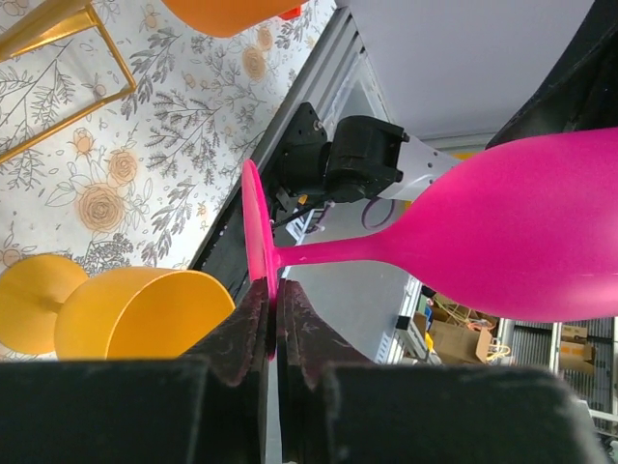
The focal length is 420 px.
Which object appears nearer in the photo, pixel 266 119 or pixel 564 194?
pixel 564 194

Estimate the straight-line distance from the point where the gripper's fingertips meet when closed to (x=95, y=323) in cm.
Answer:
9.8

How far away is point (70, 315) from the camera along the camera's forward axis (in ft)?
0.67

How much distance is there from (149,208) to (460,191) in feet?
0.98

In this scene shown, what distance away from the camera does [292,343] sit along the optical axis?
85 mm

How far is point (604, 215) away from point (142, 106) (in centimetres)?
35.3

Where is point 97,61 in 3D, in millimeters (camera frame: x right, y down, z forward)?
(-176, -141, 333)

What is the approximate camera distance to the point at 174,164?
0.40 m

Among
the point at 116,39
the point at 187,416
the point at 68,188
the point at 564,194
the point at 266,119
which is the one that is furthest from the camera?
the point at 266,119

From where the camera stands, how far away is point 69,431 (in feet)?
0.09

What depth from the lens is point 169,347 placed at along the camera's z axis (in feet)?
0.82

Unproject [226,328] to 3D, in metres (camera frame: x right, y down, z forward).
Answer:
(-0.019, 0.022, 0.095)

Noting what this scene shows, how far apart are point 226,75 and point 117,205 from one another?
0.20 meters

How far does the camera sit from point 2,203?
27.7cm

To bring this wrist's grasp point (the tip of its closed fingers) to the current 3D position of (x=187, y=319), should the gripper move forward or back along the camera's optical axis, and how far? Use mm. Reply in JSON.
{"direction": "forward", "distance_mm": 99}

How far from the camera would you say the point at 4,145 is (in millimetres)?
278

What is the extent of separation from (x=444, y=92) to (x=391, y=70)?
0.10 meters

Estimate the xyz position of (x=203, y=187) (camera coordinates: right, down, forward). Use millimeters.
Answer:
(-111, -47, 430)

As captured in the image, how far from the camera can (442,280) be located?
160 mm

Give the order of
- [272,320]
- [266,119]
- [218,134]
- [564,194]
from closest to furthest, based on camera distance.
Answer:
[272,320], [564,194], [218,134], [266,119]

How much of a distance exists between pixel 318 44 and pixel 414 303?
1.919ft

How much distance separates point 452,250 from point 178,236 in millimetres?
311

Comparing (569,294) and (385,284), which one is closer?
(569,294)

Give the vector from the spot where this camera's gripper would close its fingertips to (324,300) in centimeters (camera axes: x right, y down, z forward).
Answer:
(3.4, 8.2, 47.7)

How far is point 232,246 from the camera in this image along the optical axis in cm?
46.6

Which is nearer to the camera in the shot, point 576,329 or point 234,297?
point 234,297

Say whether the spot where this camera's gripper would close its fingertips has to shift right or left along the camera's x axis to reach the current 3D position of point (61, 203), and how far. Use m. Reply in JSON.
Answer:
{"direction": "left", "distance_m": 0.182}
